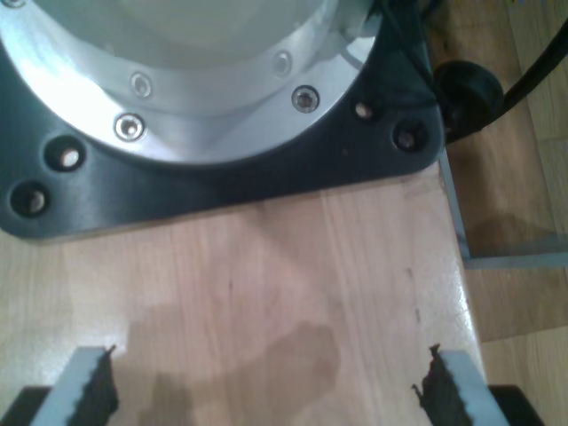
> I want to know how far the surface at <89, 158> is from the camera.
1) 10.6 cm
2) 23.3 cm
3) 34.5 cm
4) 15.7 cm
4
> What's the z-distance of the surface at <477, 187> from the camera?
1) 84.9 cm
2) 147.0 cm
1
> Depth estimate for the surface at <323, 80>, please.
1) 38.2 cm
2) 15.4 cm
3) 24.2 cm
2
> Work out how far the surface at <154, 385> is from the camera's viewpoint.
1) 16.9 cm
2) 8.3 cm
1
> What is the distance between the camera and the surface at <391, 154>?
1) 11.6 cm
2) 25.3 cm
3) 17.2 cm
3
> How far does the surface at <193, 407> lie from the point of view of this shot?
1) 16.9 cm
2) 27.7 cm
1
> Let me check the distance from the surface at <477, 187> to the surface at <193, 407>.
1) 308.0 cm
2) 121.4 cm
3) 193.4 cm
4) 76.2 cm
4
